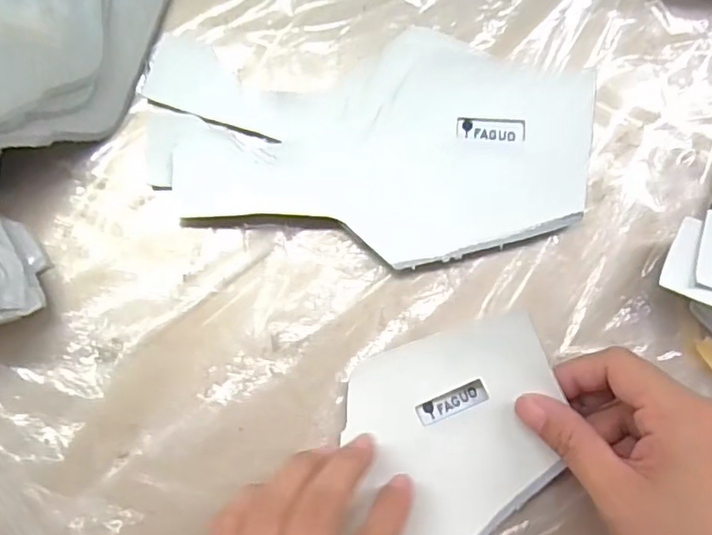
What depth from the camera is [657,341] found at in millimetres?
300

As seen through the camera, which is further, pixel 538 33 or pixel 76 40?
pixel 538 33

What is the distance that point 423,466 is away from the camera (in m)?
0.287

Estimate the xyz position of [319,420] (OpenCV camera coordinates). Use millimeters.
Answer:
(-18, 76, 291)

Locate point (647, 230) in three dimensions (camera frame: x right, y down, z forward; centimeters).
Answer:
(15.3, -2.0, 31.0)

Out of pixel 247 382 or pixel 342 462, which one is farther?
pixel 247 382

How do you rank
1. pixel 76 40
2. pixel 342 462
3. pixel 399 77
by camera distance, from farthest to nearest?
pixel 399 77, pixel 76 40, pixel 342 462

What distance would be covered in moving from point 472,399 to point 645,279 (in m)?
0.110

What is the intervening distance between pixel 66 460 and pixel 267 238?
0.141 m

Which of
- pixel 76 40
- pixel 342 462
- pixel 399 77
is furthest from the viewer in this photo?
pixel 399 77

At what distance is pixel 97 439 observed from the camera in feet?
0.928

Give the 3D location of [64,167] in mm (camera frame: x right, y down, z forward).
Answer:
(-150, -51, 303)

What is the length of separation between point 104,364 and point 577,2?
1.027ft

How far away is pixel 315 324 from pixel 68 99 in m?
0.160

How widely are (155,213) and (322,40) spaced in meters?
0.128

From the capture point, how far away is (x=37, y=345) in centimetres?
29.0

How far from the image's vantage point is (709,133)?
0.317m

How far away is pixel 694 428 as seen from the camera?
22.3 cm

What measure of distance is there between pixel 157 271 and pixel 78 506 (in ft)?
0.378

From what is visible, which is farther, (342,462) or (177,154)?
(177,154)

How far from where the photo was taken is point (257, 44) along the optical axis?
0.317 meters

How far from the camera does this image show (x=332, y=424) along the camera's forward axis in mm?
291

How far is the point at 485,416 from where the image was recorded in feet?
0.946
